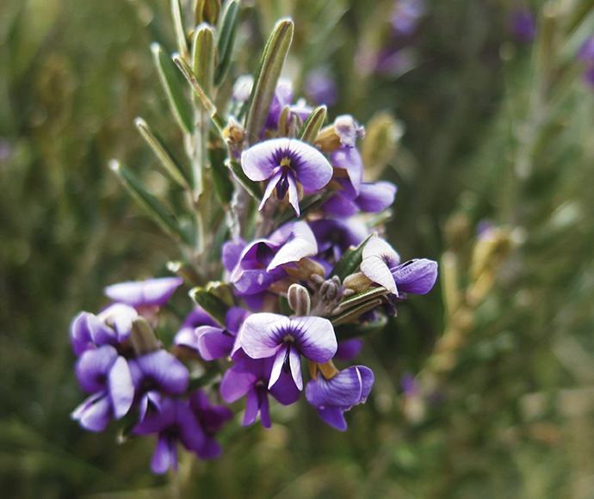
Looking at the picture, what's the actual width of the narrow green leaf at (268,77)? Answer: 0.3 centimeters
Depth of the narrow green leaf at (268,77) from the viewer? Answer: 8.0 centimeters
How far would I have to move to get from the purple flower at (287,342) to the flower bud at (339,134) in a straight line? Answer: 2.4 centimeters
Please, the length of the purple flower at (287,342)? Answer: 1.1 centimeters
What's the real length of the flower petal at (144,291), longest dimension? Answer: 1.0 centimeters
